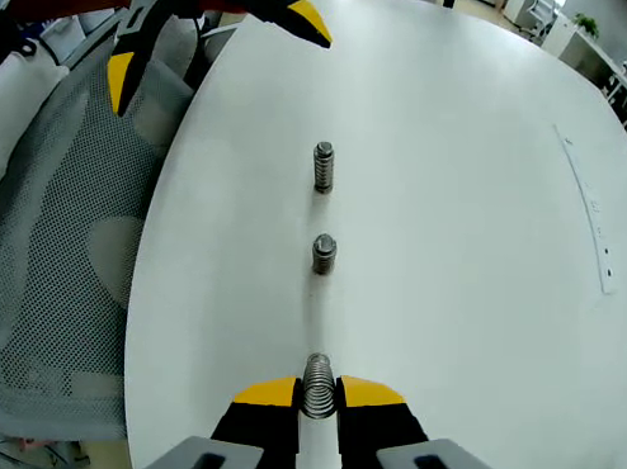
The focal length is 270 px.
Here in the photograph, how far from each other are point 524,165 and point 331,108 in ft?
0.84

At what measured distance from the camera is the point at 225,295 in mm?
210

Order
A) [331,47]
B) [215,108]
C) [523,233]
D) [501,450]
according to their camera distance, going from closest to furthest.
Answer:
[501,450] → [523,233] → [215,108] → [331,47]

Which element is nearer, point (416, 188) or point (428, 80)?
point (416, 188)

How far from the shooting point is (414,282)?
21.1cm

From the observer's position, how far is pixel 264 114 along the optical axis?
11.12 inches

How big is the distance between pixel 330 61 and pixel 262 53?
0.350 ft

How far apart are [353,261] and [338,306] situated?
1.53 inches

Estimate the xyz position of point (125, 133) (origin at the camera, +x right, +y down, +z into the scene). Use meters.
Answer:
(-0.218, -0.122, 0.240)

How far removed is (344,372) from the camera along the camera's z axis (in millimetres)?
187

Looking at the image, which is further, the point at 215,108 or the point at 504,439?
the point at 215,108

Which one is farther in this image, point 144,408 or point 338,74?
point 338,74

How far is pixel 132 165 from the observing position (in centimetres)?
25.6

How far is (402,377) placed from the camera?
0.601 ft

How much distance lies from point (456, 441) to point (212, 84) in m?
0.49

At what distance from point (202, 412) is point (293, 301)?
12.7 cm

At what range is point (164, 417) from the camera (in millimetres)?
170

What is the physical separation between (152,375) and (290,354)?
130 millimetres

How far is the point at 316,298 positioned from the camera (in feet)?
0.69

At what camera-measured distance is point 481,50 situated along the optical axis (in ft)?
1.21

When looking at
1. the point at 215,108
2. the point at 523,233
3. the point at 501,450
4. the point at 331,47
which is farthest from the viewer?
the point at 331,47

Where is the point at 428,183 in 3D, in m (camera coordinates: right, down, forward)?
(0.113, -0.052, 0.246)

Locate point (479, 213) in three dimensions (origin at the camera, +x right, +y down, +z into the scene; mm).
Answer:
(166, -24, 233)
